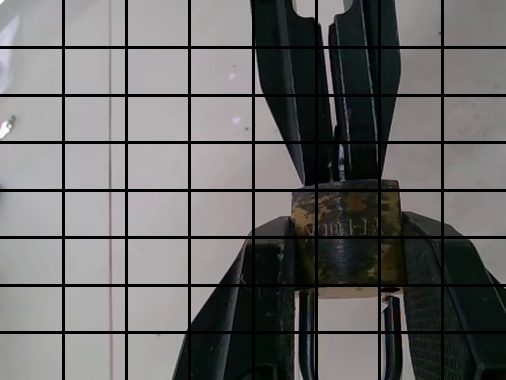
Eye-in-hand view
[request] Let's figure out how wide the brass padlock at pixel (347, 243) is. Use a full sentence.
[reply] The brass padlock at pixel (347, 243) has a width of 0.021 meters.
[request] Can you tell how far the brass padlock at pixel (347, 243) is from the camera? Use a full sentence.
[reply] The camera sees the brass padlock at pixel (347, 243) at a depth of 0.087 meters.
